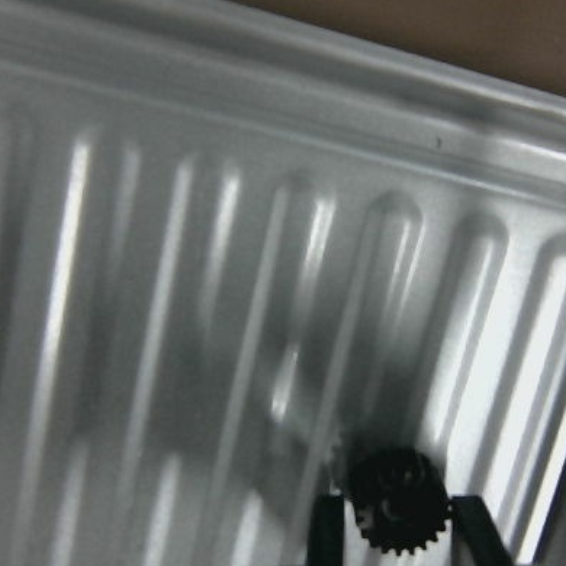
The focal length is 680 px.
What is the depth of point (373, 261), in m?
0.149
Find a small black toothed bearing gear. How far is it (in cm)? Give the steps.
Position in the image: (398, 494)
Edge pixels: (380, 452), (416, 547)
Size in pixels = √((416 - 380)² + (547 - 452)²) = 102 px
Real size ≈ 2.2 cm
Distance from the camera = focal length × real size / size in pixels = 680 × 2.2 / 102 = 14.7 cm
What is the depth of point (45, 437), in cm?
14.7
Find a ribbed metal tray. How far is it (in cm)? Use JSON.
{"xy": [205, 240], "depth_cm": 14.2}
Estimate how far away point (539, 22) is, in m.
0.144
